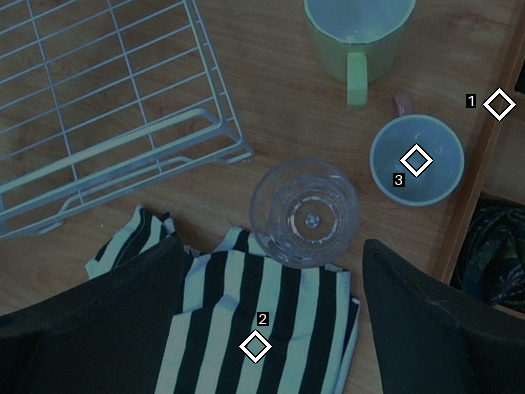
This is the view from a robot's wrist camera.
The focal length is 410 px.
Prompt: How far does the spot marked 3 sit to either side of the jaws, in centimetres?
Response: Approximately 12.4cm to the right.

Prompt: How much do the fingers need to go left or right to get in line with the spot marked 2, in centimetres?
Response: It comes to 2.5cm to the left.

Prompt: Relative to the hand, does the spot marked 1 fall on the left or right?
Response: Right, as far as I can tell.

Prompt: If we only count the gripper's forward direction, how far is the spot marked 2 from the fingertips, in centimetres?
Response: Approximately 5.8cm.

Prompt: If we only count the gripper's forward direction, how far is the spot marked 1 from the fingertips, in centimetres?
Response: Looks like 19.9cm.

